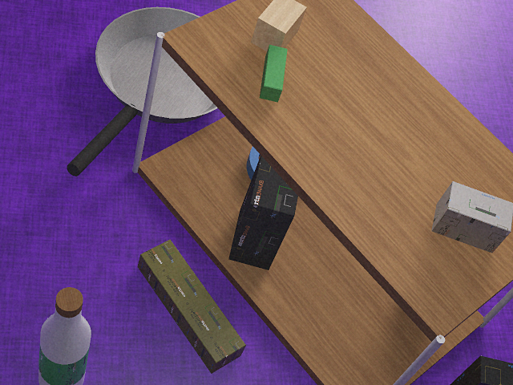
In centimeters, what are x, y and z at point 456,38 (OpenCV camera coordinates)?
(38.4, -29.5, 173.2)

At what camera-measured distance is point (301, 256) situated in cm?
136.5

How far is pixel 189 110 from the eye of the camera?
148.9cm

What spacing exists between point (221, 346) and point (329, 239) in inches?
10.44

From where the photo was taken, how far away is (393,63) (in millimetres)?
1219

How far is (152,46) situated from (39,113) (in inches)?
9.45

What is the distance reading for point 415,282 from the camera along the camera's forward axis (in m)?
1.033

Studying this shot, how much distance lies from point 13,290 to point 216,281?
29.0 cm

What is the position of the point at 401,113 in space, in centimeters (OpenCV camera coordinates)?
(18.9, -10.3, 117.2)

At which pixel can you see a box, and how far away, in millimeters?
(263, 218), 1231 millimeters

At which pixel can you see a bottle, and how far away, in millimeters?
[64, 342], 1057 millimeters

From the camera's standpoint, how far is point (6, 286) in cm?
125.3

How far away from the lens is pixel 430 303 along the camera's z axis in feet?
3.351

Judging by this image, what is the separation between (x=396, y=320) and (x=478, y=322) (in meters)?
0.133

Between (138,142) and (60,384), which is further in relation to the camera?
(138,142)

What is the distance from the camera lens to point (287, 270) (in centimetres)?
134.6

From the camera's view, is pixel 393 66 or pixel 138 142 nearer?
pixel 393 66

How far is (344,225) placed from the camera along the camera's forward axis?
105.5cm

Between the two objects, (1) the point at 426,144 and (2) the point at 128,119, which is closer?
(1) the point at 426,144
